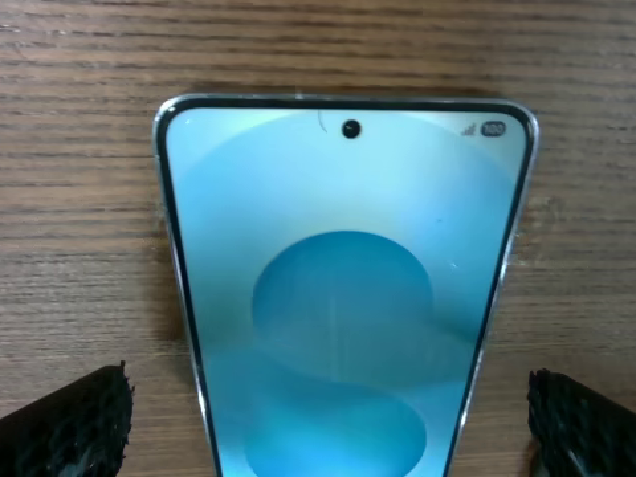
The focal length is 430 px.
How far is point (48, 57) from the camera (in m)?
0.074
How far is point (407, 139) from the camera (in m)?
0.079
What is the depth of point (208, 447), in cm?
12.6
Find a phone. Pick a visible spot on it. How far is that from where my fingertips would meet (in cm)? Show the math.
Where the fingertips would meet: at (334, 391), depth ≈ 9.5 cm
Phone: at (345, 198), depth ≈ 8.3 cm
Ahead = object depth - fingertip depth = 8.3 - 9.5 = -1.2 cm
Right of the fingertips ≈ 0.2 cm
Down from the fingertips ≈ -4.2 cm
Straight-line distance = √(ahead² + right² + down²) = √((-1.2)² + 0.2² + (-4.2)²) = 4.4 cm
